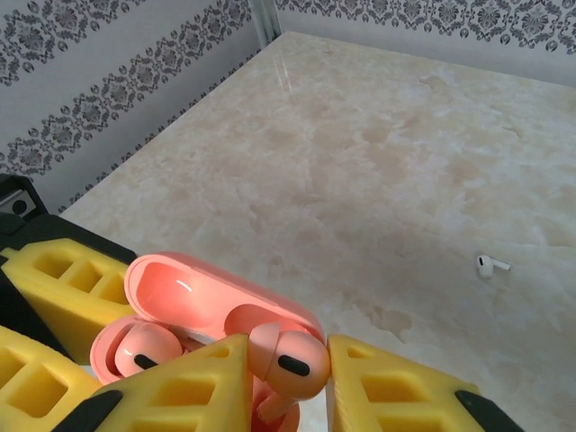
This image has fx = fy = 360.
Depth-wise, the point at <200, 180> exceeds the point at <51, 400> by eighteen inches.
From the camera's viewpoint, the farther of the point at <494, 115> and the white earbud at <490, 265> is the point at <494, 115>.
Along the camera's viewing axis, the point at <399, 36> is twenty-four inches out.
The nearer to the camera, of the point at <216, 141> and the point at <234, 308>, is the point at <234, 308>.
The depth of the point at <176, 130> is twenty-five inches.
